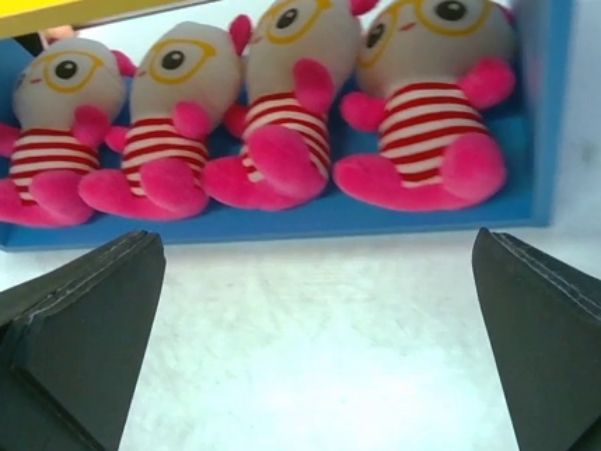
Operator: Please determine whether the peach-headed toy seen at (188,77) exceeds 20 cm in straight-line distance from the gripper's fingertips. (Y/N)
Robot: Y
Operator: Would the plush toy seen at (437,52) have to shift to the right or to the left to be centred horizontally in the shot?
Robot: left
